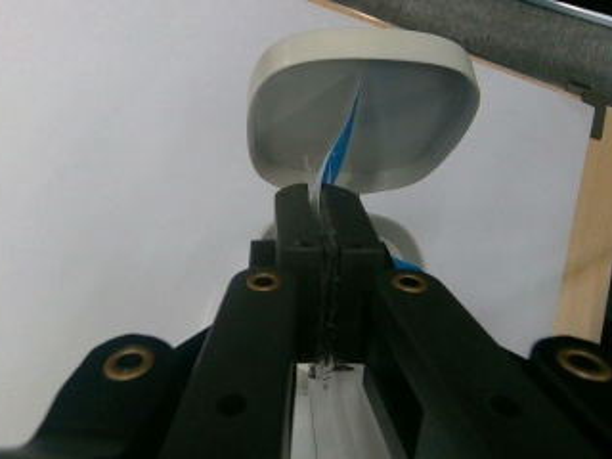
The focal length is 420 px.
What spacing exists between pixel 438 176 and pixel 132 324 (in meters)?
0.236

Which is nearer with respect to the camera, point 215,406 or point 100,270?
point 215,406

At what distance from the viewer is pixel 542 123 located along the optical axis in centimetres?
34.0

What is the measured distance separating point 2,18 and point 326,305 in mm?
395

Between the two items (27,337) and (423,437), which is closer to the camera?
(423,437)

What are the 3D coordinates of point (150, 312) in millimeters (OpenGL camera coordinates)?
(-99, -52, -257)

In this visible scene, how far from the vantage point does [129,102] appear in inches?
12.18

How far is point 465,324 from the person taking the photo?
0.070 m

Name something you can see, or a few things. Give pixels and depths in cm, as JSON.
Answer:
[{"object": "thin blue-and-white strip", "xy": [341, 144], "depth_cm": 14.9}, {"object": "open flip lid", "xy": [414, 90], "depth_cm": 13.1}]

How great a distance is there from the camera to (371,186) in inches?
7.02

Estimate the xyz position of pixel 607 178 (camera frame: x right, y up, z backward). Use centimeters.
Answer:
(23.9, 4.0, -34.0)

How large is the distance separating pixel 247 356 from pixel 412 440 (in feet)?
0.104

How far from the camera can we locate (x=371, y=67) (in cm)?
12.1

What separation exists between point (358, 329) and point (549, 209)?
0.930 feet

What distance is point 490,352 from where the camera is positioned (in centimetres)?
6.3

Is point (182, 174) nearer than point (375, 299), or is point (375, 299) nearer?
point (375, 299)

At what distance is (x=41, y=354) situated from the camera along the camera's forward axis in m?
0.241

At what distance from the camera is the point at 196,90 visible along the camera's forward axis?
0.319 metres
